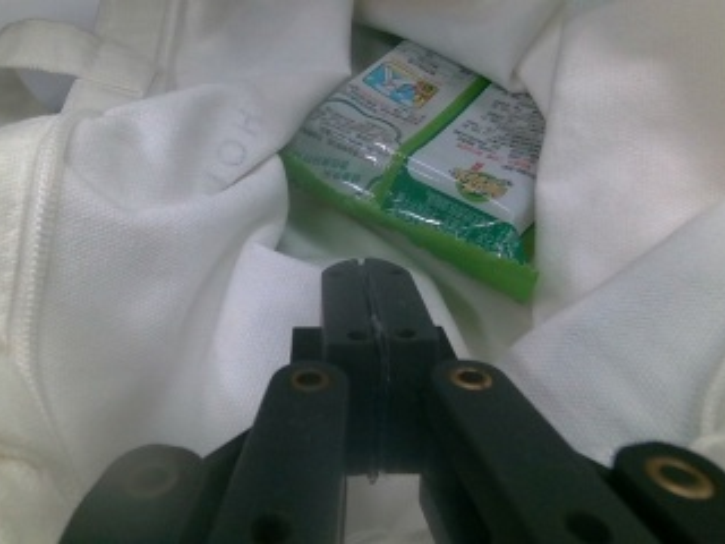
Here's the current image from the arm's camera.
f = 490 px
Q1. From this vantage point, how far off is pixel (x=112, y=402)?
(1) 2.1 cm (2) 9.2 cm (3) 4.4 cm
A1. (2) 9.2 cm

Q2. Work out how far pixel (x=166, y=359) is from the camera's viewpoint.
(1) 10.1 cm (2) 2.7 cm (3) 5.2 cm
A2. (1) 10.1 cm

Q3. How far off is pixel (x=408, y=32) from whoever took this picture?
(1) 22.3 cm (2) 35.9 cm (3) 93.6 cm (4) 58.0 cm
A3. (1) 22.3 cm

